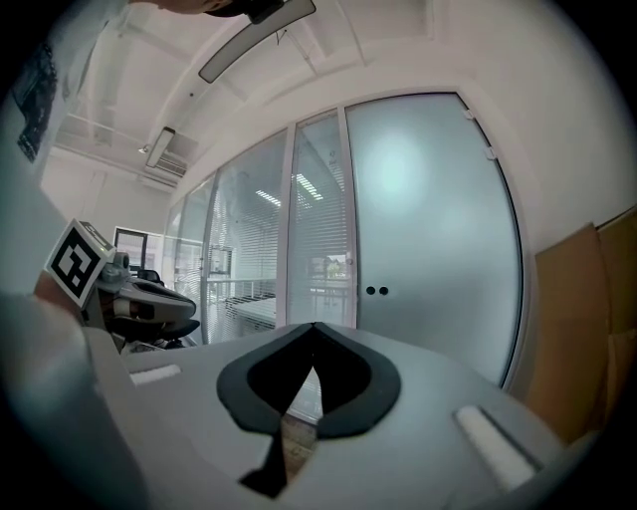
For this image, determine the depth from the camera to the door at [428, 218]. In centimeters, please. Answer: 59.5 centimeters.
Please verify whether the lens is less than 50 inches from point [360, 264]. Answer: Yes.
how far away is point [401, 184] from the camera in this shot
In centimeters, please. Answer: 66.5 centimeters.
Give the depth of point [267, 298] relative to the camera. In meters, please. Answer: 0.925 meters.
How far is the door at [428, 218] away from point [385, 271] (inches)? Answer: 12.6 inches.
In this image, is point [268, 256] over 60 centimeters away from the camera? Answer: Yes.
